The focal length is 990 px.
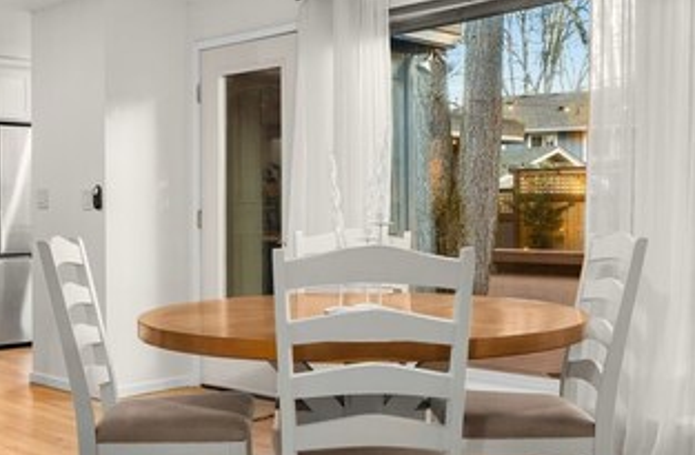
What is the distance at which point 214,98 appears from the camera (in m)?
6.05

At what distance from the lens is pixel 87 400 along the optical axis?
9.48 ft

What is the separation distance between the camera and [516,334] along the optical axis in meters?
2.56

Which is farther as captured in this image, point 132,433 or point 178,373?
point 178,373

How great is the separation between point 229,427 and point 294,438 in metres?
0.59

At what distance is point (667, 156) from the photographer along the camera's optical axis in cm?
383

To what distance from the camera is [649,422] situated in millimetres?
3839

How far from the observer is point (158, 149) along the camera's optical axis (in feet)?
19.9

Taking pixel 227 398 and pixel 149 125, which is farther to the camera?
pixel 149 125

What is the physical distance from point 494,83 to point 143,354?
106 inches

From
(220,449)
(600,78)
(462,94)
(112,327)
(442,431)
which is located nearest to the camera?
(442,431)

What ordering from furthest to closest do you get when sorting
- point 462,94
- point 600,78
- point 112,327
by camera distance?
point 112,327
point 462,94
point 600,78

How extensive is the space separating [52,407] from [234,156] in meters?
1.79

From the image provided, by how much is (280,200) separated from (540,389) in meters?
2.00

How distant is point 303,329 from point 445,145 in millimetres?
2870

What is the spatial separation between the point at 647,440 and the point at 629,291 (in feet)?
3.80

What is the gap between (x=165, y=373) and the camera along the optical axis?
6.10m

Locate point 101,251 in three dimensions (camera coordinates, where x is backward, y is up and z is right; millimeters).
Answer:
(-5861, -147, -1455)

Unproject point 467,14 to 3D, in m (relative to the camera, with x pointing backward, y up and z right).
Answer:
(-4.80, 1.02, 0.57)

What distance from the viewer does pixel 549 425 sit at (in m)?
2.85

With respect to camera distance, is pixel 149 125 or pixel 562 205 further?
pixel 149 125

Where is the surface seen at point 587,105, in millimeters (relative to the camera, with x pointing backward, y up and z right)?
(-4459, 542, 1070)

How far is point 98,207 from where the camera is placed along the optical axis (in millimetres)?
5884
